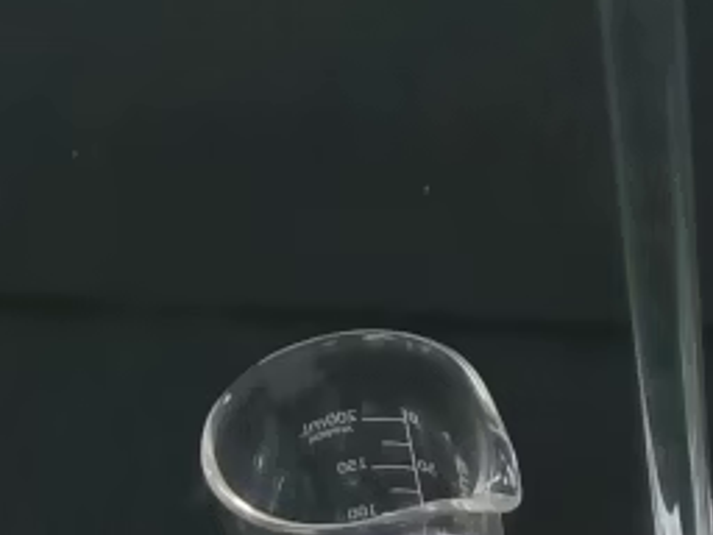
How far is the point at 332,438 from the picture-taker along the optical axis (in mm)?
432

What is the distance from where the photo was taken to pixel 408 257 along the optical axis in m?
0.603

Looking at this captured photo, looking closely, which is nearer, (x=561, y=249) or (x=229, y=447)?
(x=229, y=447)

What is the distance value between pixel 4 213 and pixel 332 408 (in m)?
0.277

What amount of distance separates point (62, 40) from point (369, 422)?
15.43 inches

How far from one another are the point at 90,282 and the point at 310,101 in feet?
0.437

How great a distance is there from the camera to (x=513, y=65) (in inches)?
27.39

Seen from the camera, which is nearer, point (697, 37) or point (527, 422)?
point (527, 422)

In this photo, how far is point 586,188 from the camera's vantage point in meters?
0.621

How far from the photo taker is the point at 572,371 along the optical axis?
1.782ft

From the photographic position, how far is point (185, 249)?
0.628 metres

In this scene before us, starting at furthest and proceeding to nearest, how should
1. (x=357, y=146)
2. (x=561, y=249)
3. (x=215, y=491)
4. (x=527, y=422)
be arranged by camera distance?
(x=357, y=146) > (x=561, y=249) > (x=527, y=422) > (x=215, y=491)

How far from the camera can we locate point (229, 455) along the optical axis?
1.317 feet

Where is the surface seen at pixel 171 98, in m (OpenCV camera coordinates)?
(-0.078, -0.071, 0.714)

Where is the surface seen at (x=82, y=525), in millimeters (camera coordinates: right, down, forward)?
(-84, 79, 520)

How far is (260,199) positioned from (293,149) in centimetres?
3.4

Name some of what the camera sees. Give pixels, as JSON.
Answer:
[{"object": "thin clear glass rod", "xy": [661, 299]}]

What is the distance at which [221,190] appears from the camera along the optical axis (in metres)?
0.654
